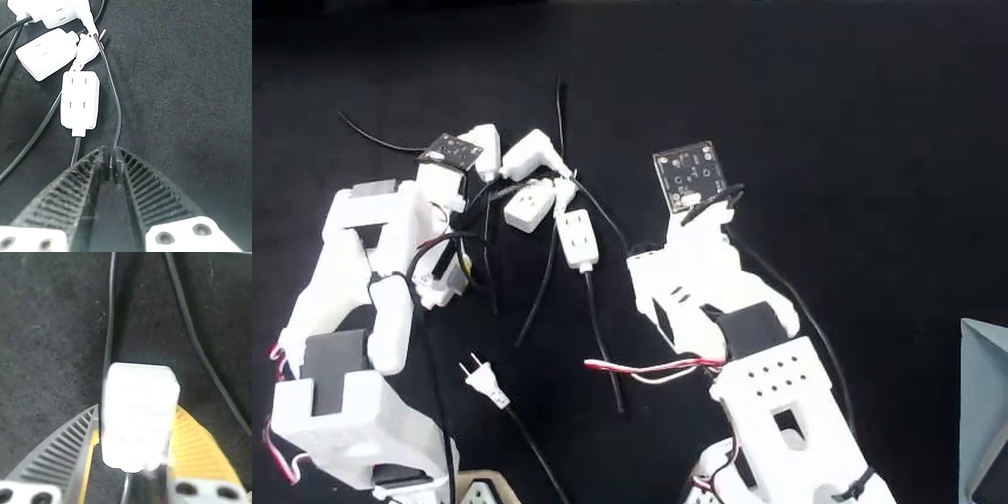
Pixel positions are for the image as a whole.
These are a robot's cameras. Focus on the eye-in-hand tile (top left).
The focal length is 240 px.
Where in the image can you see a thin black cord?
(119, 116)

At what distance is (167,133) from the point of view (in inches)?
8.25

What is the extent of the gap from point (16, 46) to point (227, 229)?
25.4 centimetres

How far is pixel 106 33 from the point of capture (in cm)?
23.7

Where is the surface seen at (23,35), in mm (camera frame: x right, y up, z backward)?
(-104, 91, -243)

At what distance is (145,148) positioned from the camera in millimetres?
208

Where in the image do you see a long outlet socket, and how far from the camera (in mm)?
[80, 100], 201 mm

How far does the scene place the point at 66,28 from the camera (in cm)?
24.2

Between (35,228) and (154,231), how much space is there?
1.51 inches

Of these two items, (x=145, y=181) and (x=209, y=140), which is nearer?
(x=145, y=181)

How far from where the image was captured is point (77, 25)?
0.24 m

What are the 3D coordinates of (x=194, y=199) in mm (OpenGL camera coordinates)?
(56, -60, -195)

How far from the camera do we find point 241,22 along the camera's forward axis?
0.757 ft

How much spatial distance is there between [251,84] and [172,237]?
0.19 metres

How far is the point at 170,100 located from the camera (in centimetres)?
21.7

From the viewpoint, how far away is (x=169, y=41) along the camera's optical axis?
231 mm

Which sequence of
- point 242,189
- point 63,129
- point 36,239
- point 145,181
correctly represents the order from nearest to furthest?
point 36,239
point 145,181
point 242,189
point 63,129

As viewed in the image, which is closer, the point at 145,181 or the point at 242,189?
the point at 145,181

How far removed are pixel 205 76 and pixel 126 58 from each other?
76 millimetres
